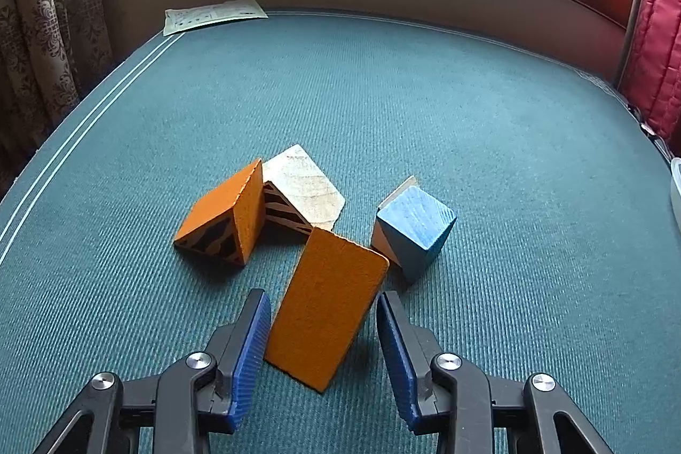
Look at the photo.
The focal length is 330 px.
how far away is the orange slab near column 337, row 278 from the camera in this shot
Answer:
11 centimetres, roughly.
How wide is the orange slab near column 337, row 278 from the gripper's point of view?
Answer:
Around 3 centimetres, I'd say.
